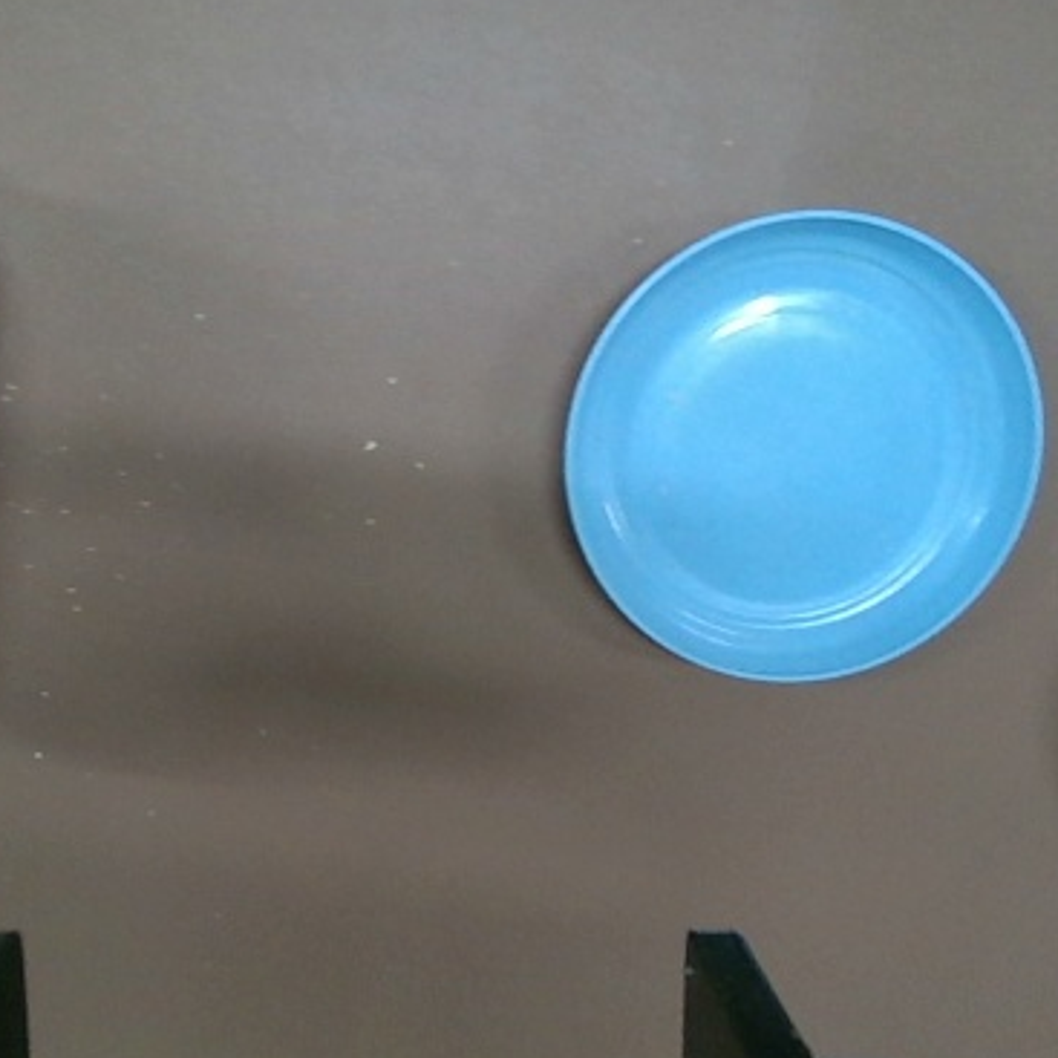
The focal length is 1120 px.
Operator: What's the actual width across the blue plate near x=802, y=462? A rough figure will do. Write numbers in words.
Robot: Twenty centimetres
